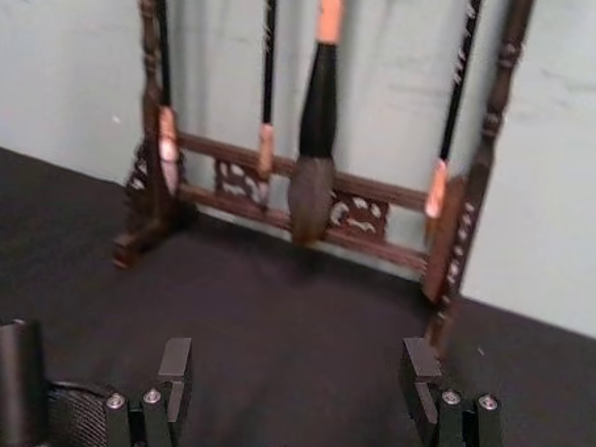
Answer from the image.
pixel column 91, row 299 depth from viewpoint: 38.8 cm
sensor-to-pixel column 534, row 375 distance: 35.2 cm
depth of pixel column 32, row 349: 18.7 cm
